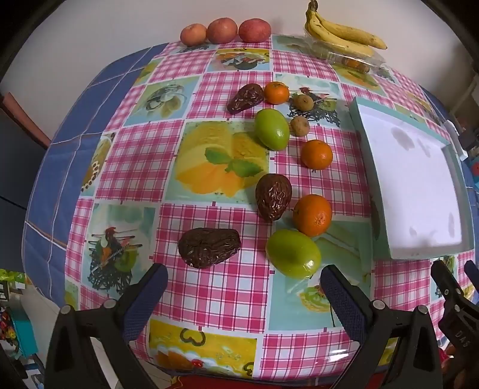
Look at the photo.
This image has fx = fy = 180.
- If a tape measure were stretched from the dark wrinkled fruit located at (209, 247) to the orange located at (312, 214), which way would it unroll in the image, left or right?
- right
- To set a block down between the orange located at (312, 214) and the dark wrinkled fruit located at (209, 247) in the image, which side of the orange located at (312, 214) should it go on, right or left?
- left
